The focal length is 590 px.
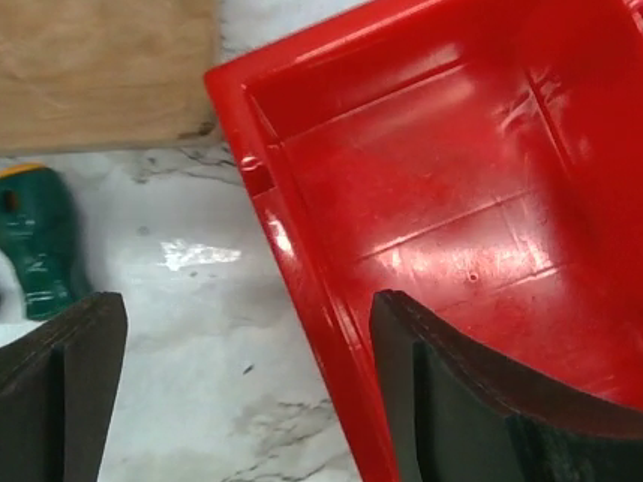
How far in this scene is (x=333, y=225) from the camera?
0.23 metres

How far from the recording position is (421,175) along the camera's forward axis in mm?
234

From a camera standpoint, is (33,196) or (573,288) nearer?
(33,196)

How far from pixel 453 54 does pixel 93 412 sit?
17.2cm

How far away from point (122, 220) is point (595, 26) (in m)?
0.18

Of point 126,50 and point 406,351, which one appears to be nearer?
point 406,351

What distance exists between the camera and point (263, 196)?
159 millimetres

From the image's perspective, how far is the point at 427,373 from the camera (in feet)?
0.34

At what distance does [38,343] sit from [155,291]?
0.457ft

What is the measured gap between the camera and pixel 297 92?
192 millimetres

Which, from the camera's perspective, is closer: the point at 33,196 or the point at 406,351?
the point at 406,351

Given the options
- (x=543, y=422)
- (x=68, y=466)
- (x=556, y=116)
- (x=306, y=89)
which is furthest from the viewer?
(x=556, y=116)

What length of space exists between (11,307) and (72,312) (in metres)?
0.14

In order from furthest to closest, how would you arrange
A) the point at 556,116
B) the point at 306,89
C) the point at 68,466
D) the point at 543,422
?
the point at 556,116
the point at 306,89
the point at 68,466
the point at 543,422

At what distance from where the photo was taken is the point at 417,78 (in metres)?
0.23

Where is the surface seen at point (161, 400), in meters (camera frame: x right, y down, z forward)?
(-0.066, 0.066, 0.239)

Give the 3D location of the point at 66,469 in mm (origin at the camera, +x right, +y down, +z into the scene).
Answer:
(-46, 41, 102)

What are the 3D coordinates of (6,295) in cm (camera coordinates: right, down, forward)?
(-13.5, 2.3, 24.1)

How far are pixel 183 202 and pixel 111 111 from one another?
0.05m

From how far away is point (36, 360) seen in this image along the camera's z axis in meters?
0.09

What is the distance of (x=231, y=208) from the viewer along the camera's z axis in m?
0.24

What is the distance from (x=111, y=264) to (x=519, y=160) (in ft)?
0.56

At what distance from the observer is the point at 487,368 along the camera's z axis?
0.09 m
